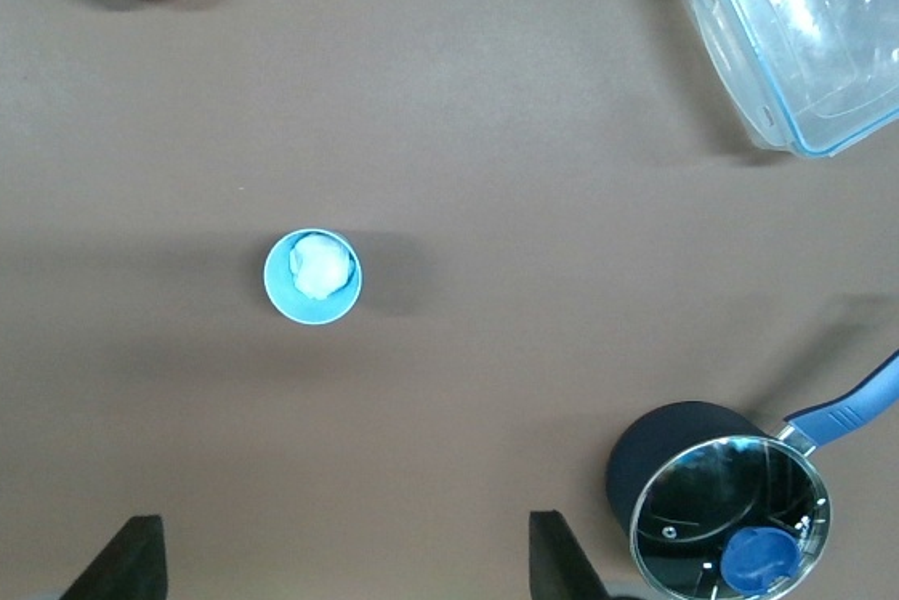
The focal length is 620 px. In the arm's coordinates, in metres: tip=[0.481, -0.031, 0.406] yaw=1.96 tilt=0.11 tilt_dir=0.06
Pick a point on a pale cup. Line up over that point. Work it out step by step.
Pale cup: at (314, 276)
Going straight down, the gripper lands at: (389, 261)
Gap right in the picture ≈ -0.067 m
Gap up in the picture ≈ -0.011 m
Picture right, in the arm's axes = (cos(yaw), sin(yaw)) = (cos(1.96), sin(1.96)) = (-0.379, 0.925)
Picture up, in the arm's axes = (-sin(yaw), cos(yaw)) = (-0.925, -0.379)
Move = gap right × picture right + gap up × picture up = -0.067 × (-0.379, 0.925) + (-0.011) × (-0.925, -0.379) = (0.036, -0.058) m
New position = tip + move = (0.481, -0.031) + (0.036, -0.058) = (0.517, -0.089) m
Length of the move = √(0.036² + (-0.058)²) = 0.068 m
Already lined up (within 0.02 m)? 0.068 ≥ 0.02, so no
